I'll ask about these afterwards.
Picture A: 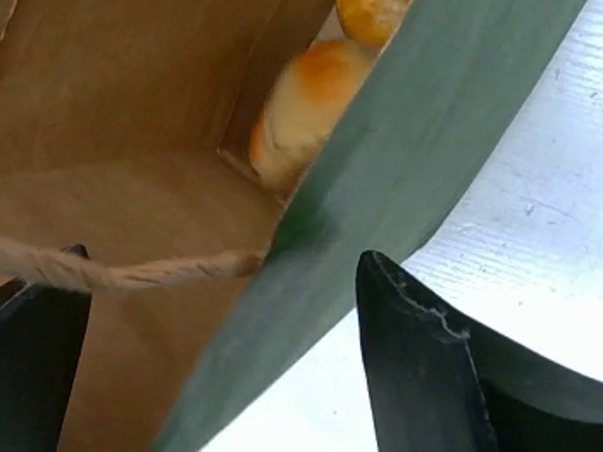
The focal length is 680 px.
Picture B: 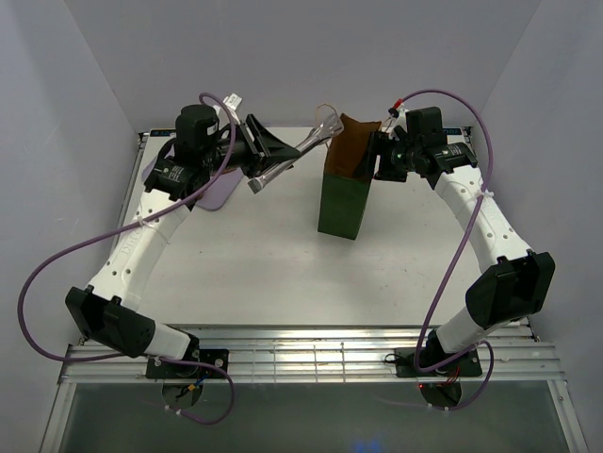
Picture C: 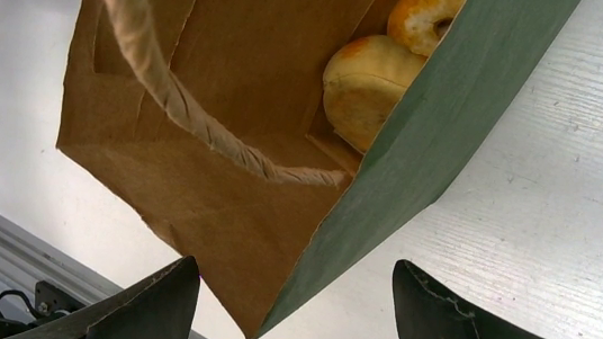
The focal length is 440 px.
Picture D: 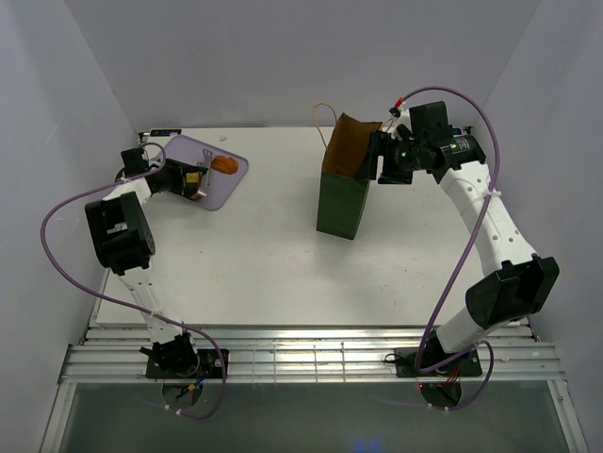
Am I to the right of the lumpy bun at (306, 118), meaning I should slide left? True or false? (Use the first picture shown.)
false
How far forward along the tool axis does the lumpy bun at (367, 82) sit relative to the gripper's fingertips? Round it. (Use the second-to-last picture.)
Ignoring sideways offset, the lumpy bun at (367, 82) is ahead of the fingertips along the tool axis by 0.18 m.
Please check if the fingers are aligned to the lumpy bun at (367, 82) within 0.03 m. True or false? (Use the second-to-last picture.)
false
